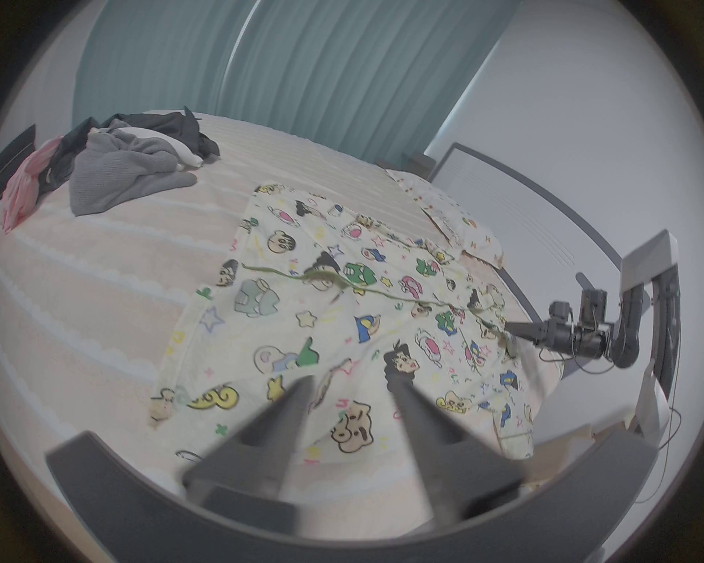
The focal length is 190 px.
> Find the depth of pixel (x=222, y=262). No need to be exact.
around 19 centimetres
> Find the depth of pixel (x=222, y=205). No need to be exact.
around 25 centimetres
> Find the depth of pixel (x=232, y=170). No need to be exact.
around 34 centimetres
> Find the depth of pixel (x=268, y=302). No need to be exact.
around 19 centimetres
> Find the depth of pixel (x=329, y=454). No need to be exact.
around 11 centimetres
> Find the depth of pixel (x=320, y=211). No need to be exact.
around 36 centimetres
